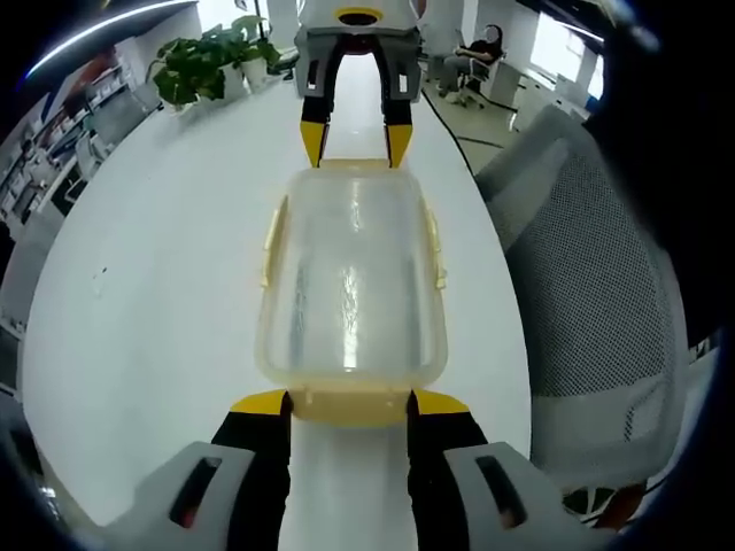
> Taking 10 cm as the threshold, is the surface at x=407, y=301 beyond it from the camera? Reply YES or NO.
YES
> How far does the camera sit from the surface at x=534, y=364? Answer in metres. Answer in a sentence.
The surface at x=534, y=364 is at a depth of 0.215 m.
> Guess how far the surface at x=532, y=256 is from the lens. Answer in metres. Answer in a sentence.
The surface at x=532, y=256 lies at roughly 0.260 m from the camera.
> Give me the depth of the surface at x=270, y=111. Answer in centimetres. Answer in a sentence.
Relative to the camera, the surface at x=270, y=111 sits at a depth of 42.0 cm.
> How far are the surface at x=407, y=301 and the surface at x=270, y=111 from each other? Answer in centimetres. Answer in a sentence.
Taking depth into account, the surface at x=407, y=301 and the surface at x=270, y=111 are 50.4 cm apart.
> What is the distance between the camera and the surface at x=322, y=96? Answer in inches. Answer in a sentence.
The surface at x=322, y=96 sits 6.0 in from the camera.
